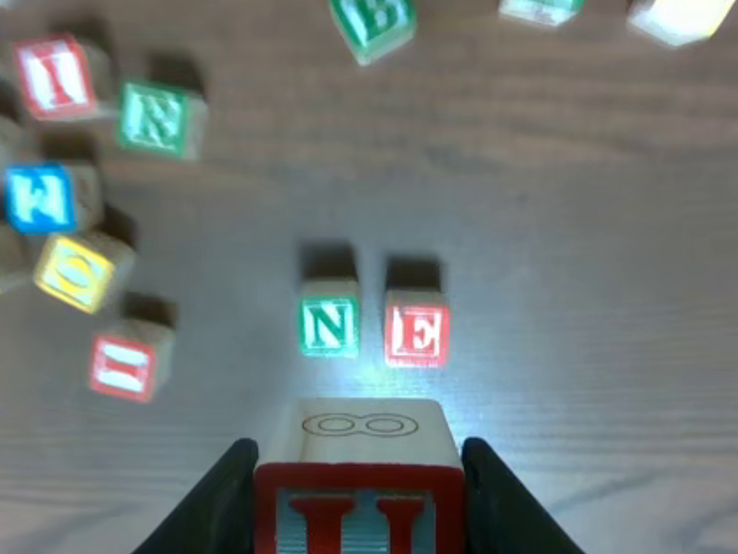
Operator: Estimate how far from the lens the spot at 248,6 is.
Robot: 0.269 m
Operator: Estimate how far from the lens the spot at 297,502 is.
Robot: 0.077 m
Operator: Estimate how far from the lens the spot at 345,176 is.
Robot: 0.289 m
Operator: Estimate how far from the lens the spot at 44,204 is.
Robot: 0.261 m
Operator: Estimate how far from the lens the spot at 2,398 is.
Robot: 0.318 m
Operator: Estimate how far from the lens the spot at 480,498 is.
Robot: 0.075 m
